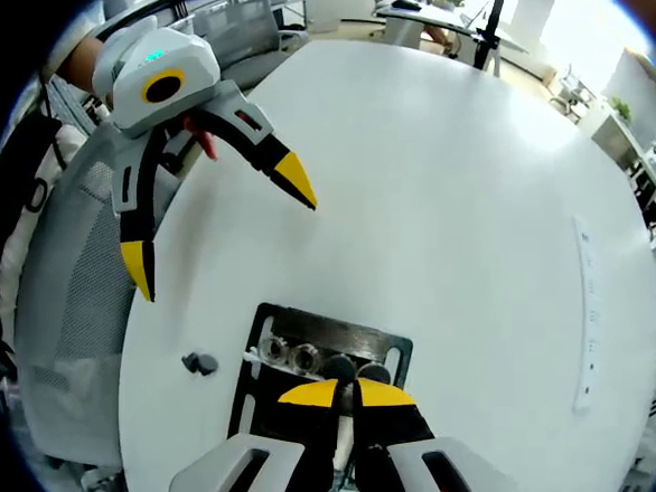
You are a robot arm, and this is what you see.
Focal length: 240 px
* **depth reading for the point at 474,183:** 25 cm
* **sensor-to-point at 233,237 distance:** 24 cm
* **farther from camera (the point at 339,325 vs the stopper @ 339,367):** The point at 339,325
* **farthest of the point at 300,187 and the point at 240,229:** The point at 240,229
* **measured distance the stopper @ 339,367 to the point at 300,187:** 13 cm
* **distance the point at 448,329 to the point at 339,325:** 11 cm
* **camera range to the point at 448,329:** 19 cm
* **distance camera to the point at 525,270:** 20 cm
